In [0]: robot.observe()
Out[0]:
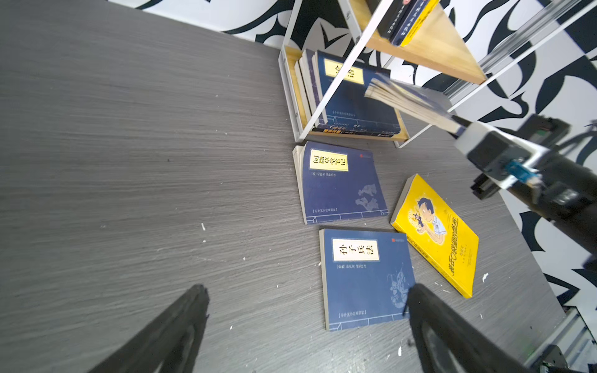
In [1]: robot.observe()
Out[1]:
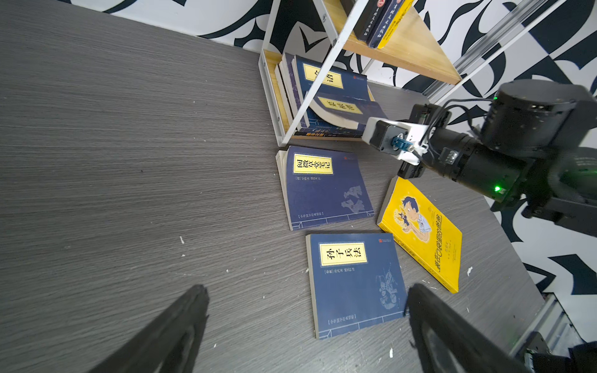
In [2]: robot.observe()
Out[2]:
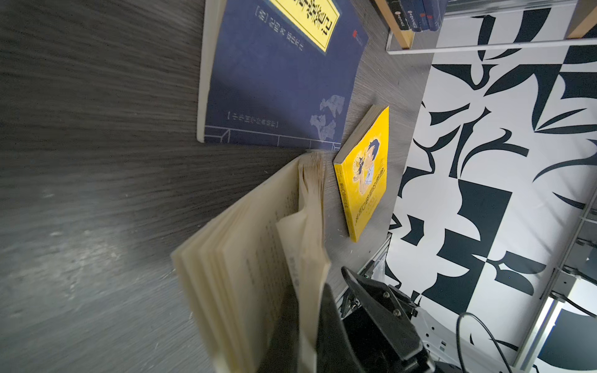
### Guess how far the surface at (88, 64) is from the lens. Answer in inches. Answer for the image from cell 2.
The camera is separated from the surface at (88, 64) by 3.6 inches.

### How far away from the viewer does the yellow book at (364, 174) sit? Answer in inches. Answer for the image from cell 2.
The depth of the yellow book at (364, 174) is 14.3 inches.

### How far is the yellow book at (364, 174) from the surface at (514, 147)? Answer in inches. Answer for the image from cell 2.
The segment joining the yellow book at (364, 174) and the surface at (514, 147) has a length of 21.9 inches.

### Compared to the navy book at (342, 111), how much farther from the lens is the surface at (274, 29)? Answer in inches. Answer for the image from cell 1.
The camera's distance to the surface at (274, 29) is greater than its distance to the navy book at (342, 111) by 4.1 inches.

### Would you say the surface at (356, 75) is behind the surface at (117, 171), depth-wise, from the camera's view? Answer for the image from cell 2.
yes

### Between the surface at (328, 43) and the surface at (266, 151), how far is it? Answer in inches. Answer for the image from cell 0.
Going straight from the surface at (266, 151) to the surface at (328, 43) covers 14.3 inches.

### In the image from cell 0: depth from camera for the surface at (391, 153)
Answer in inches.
Measured from the camera, the surface at (391, 153) is 20.3 inches away.

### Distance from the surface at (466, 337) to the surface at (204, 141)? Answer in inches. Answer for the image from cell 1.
The vector from the surface at (204, 141) to the surface at (466, 337) has a length of 13.9 inches.

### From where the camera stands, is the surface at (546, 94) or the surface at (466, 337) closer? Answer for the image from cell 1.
Of the surface at (546, 94) and the surface at (466, 337), the lower depth value goes to the surface at (466, 337).

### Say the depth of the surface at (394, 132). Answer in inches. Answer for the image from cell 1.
Measured from the camera, the surface at (394, 132) is 9.9 inches away.

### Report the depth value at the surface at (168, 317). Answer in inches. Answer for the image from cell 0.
Along the camera's viewing axis, the surface at (168, 317) is 2.9 inches out.

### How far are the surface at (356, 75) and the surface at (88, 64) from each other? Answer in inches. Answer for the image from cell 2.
Straight-line distance, the surface at (356, 75) to the surface at (88, 64): 10.5 inches.

